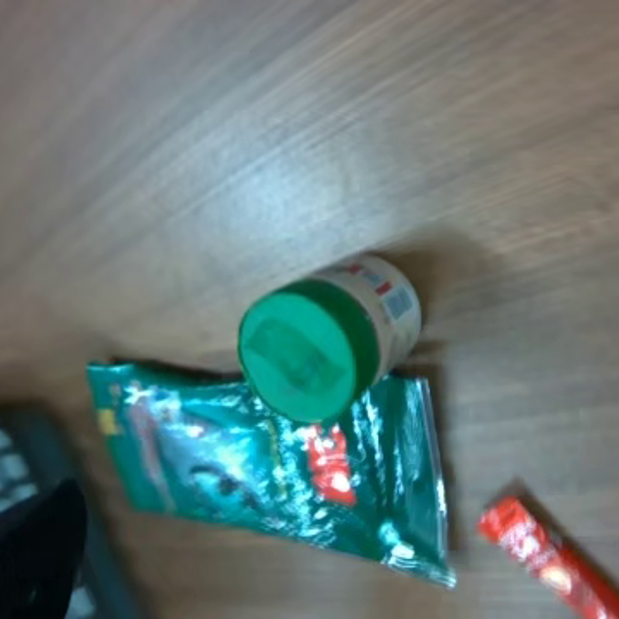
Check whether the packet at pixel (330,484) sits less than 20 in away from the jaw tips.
yes
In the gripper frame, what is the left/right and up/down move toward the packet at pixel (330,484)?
left: 0.7 in, down: 7.4 in
